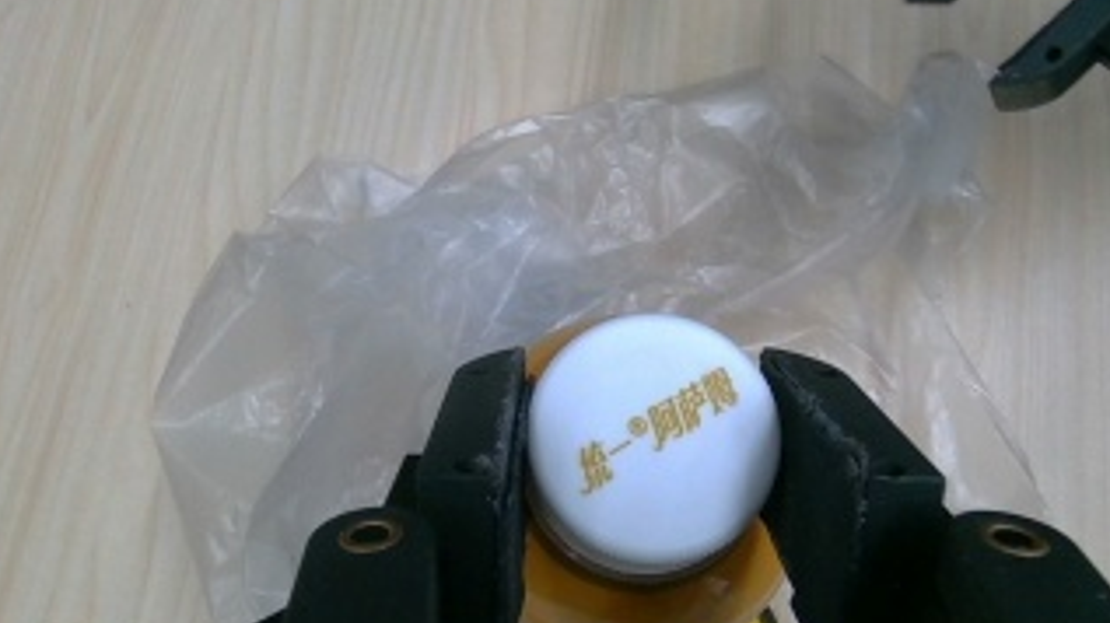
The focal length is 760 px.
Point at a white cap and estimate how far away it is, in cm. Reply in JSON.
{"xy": [653, 442], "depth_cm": 9.1}
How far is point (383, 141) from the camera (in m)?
0.31
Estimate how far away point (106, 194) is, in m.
0.31
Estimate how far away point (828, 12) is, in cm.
31.7
